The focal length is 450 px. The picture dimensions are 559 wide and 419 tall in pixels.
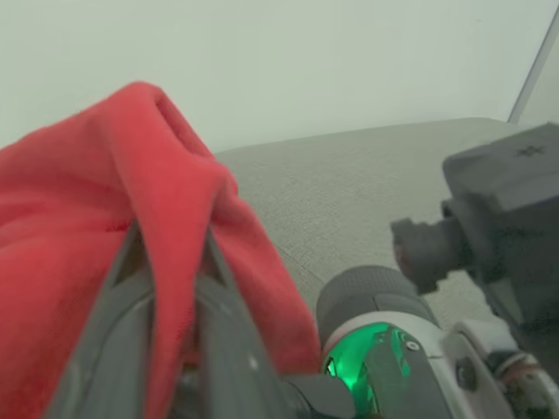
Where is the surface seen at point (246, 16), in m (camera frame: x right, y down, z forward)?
(-0.051, -0.307, 0.712)

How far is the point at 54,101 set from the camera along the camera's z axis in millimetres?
543

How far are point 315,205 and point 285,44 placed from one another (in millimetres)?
339

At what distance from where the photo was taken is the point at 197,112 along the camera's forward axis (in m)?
0.732

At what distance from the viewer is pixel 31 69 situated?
50.1 cm

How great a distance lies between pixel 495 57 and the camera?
1.265 m

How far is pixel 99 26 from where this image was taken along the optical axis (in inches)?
21.36

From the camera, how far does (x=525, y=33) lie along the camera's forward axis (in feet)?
4.111

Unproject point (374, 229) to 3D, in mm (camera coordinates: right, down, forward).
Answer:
(111, 23, 593)

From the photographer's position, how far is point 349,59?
0.941 metres

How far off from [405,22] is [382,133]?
0.249 meters

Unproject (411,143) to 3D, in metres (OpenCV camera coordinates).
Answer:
(0.235, -0.124, 0.905)

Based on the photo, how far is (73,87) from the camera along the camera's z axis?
554 millimetres

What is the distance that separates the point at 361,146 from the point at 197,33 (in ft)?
1.163

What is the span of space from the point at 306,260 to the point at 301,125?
47.3cm

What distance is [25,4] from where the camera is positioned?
1.513 feet
